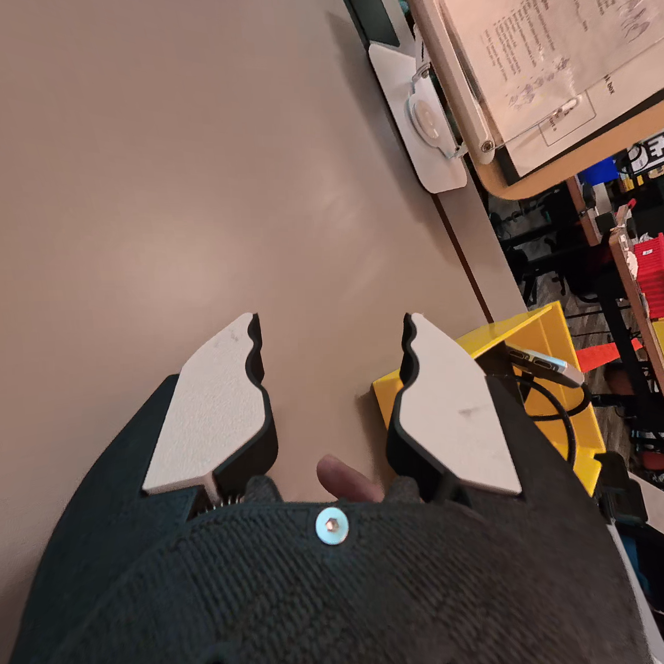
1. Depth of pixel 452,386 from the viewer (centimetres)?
About 8.5 centimetres.
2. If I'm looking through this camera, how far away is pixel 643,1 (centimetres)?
It's 25.8 centimetres away.
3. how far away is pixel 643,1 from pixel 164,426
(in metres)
~0.505 metres
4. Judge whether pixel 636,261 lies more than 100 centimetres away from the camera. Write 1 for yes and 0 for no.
1
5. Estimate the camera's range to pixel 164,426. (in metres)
Depth: 0.072 metres.
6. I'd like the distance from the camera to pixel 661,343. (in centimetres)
135.2 centimetres.
